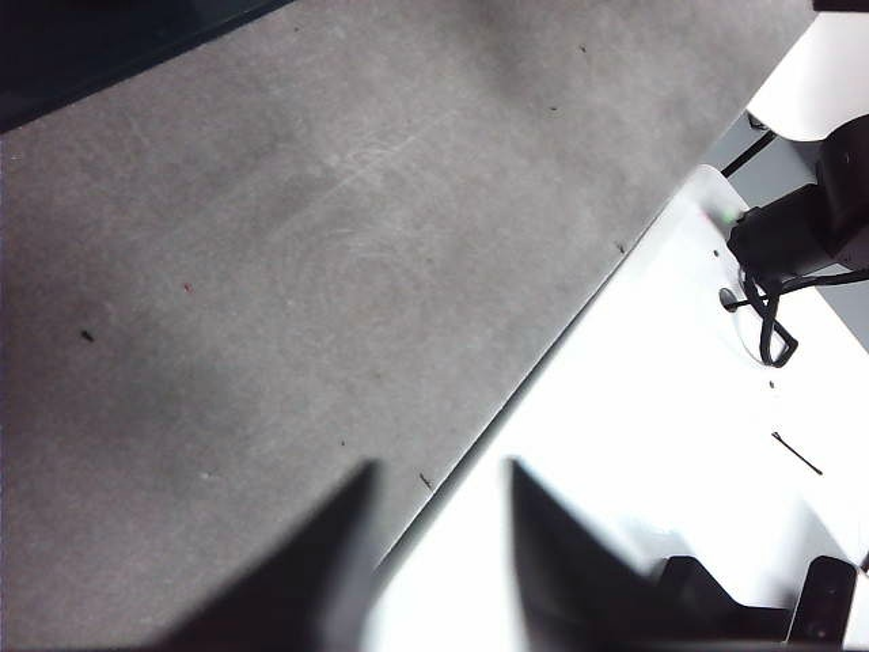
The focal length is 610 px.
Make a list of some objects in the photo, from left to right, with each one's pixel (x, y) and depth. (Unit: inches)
- black plastic part: [54, 55]; 10.4 in
- black plastic part: [683, 579]; 13.5 in
- black plastic part: [781, 239]; 17.2 in
- black plastic part: [823, 610]; 11.9 in

